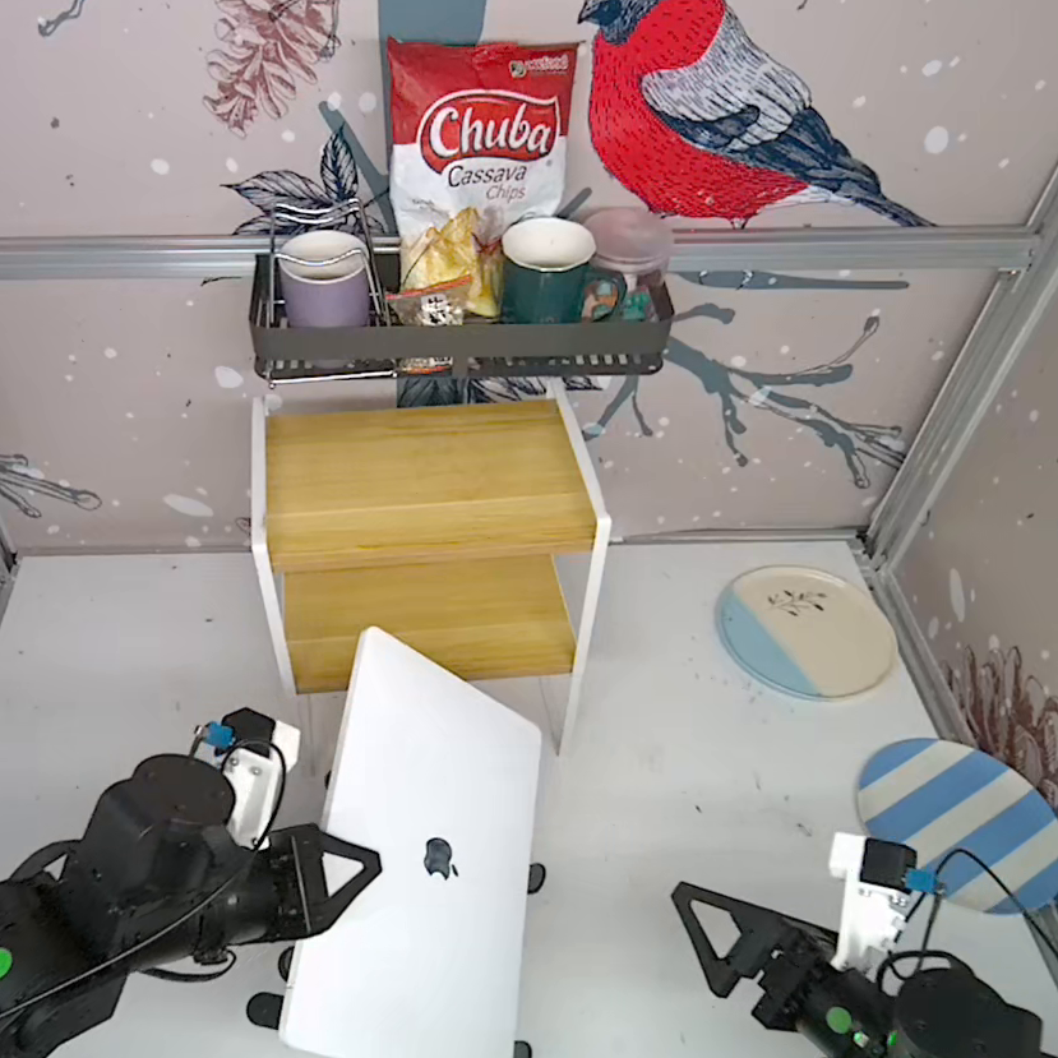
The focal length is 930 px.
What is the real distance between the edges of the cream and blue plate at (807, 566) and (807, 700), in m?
0.200
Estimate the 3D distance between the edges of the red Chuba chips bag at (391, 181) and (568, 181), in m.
0.169
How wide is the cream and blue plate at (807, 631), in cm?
21.5
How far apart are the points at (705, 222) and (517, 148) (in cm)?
25.7
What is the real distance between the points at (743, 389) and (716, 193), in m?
0.271
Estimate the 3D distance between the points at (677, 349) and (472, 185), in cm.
38.7
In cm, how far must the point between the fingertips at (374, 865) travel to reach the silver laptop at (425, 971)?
9.7
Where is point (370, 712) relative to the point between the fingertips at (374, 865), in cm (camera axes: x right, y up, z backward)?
-0.3, 10.5, -3.1
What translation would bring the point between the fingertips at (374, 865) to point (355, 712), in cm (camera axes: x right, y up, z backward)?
-1.5, 10.5, -3.1
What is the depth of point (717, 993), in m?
0.605
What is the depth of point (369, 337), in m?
0.868
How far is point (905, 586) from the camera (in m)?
1.249
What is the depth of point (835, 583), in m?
1.181
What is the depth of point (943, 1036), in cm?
50.1
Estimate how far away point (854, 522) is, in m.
1.271
